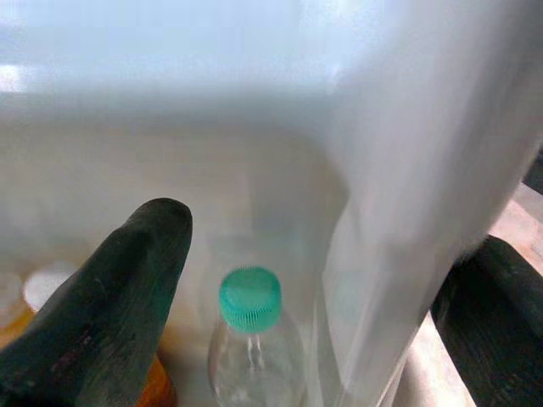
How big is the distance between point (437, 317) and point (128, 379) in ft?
0.253

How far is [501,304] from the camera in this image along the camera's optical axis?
0.228ft

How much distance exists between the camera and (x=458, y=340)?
8.0 centimetres

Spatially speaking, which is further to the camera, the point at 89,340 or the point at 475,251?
the point at 475,251

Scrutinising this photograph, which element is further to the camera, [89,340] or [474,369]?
[474,369]

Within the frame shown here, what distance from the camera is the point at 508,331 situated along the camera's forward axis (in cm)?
6.6

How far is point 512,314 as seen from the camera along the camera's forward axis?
0.212 ft

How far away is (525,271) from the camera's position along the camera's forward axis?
67 mm

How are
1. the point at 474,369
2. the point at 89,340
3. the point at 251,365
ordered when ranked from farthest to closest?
the point at 251,365, the point at 474,369, the point at 89,340

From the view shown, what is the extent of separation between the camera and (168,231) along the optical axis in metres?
0.084

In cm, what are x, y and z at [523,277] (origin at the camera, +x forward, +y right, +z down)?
(6.7, 5.1, 1.5)

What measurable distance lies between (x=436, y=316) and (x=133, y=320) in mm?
77

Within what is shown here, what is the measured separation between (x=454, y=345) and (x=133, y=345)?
0.073 metres

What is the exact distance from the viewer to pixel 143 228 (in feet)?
0.252

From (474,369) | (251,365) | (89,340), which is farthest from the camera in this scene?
(251,365)

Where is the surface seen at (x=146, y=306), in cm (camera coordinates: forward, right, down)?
(6.9, -2.4, 2.1)

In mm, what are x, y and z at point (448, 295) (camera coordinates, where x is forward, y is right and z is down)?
(82, 44, 23)

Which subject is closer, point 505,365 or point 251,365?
point 505,365

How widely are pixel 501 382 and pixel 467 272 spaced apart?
0.023 metres

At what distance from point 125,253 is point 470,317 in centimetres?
7.8

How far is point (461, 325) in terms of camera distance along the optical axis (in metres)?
0.079

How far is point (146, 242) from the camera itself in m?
0.073
